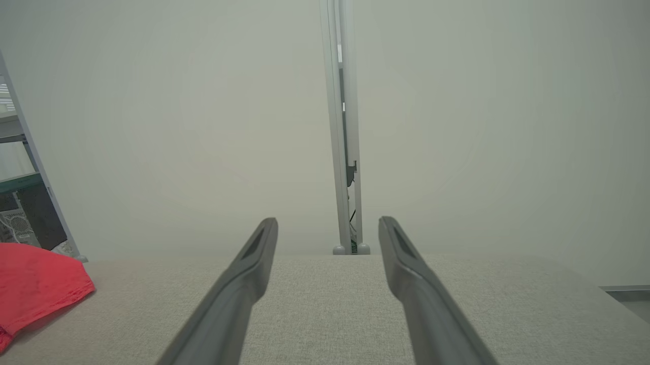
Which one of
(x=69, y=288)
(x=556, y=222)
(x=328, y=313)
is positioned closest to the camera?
(x=328, y=313)

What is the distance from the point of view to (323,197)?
722 mm

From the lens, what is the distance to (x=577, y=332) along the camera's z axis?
264mm

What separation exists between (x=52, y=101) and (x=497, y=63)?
1.218 metres

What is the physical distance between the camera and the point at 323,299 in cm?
34.6

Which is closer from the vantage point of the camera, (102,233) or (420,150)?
(420,150)

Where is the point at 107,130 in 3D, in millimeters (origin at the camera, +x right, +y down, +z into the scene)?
(-637, -209, 717)

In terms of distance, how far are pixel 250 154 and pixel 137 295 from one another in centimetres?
42.8

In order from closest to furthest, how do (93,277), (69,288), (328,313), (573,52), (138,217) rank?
(328,313) < (69,288) < (93,277) < (573,52) < (138,217)

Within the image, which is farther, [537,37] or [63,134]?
[63,134]

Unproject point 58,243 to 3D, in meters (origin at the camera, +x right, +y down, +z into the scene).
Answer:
(-1.515, 0.241, 1.361)

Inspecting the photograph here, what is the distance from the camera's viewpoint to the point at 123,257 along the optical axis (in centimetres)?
85.5

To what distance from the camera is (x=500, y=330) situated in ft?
0.900

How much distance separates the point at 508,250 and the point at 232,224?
2.660ft

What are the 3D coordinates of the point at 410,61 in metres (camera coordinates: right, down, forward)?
(0.202, -0.334, 0.593)

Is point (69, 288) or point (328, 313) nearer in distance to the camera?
point (328, 313)

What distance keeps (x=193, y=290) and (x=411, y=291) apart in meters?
0.406

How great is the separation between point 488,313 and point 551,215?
1.804 feet

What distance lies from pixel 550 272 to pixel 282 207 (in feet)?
1.988

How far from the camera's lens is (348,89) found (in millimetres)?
633

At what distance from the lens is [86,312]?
358 mm

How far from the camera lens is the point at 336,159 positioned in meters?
0.687

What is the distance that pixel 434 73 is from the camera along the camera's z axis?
0.594m
